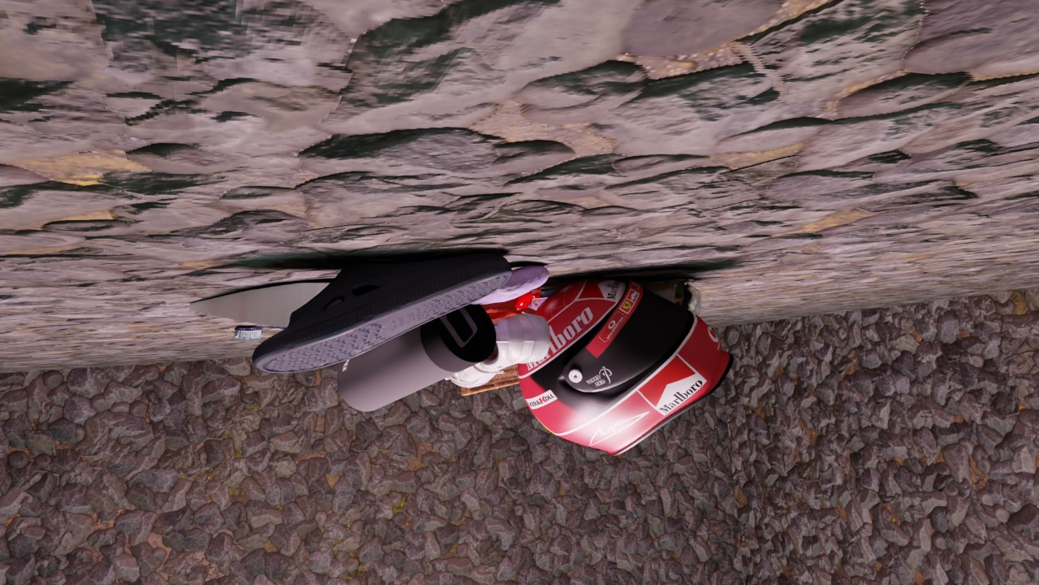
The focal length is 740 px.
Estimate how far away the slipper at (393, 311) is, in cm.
73.7
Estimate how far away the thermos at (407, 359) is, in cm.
94.3
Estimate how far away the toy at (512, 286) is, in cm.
86.6
